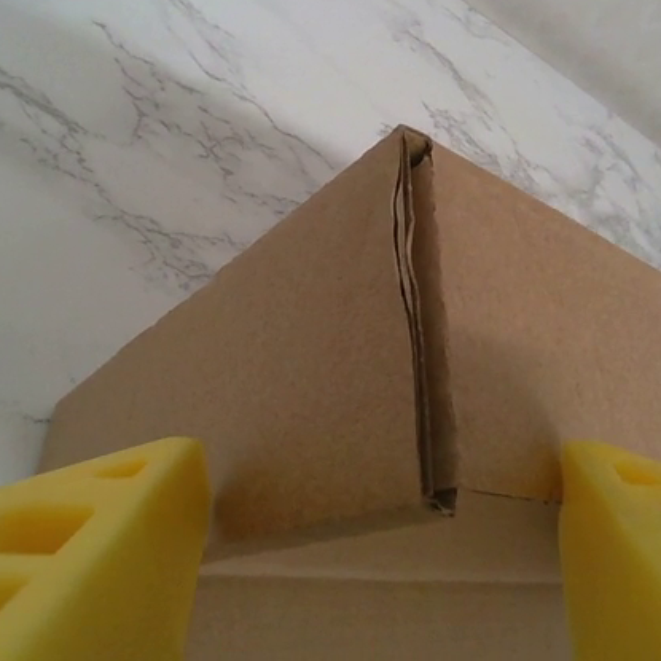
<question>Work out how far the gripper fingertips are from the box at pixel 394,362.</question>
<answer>24 mm.</answer>
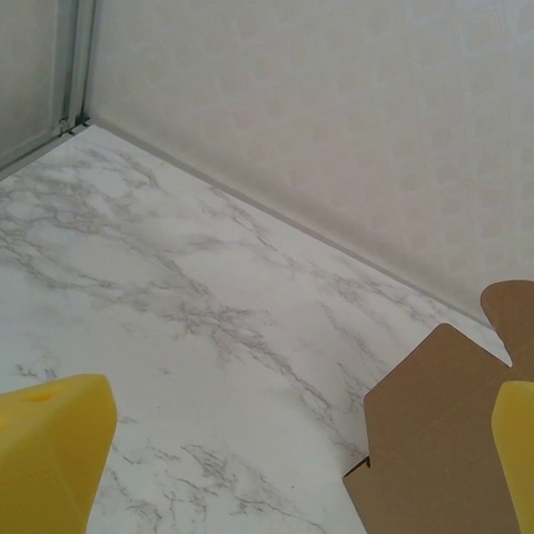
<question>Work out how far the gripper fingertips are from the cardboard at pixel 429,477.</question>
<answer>268 mm.</answer>
